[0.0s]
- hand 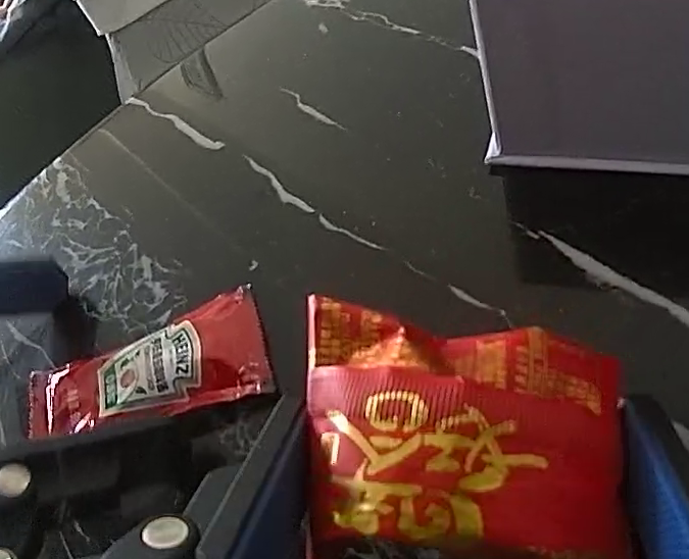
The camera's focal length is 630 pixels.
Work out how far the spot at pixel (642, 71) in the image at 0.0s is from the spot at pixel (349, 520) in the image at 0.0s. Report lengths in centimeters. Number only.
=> 11.9
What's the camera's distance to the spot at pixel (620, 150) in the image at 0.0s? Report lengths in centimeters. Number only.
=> 15.6
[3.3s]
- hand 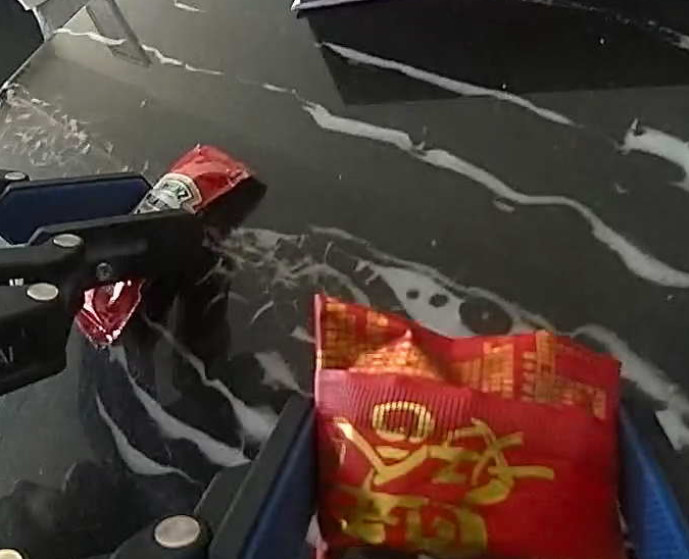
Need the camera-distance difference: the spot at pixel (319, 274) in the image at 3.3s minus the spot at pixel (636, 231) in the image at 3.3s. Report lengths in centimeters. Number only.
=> 2.7
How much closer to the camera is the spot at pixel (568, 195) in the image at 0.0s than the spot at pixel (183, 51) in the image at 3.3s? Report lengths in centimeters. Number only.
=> 9.9
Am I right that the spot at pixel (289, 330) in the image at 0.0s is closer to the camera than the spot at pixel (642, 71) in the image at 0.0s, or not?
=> no
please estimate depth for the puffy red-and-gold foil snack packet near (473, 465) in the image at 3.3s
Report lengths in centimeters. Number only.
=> 9.5
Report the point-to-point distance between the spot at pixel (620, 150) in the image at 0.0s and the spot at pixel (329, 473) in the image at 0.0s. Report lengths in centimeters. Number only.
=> 11.5
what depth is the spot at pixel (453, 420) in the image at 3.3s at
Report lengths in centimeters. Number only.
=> 9.7
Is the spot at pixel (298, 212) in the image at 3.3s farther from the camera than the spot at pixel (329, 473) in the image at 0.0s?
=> yes
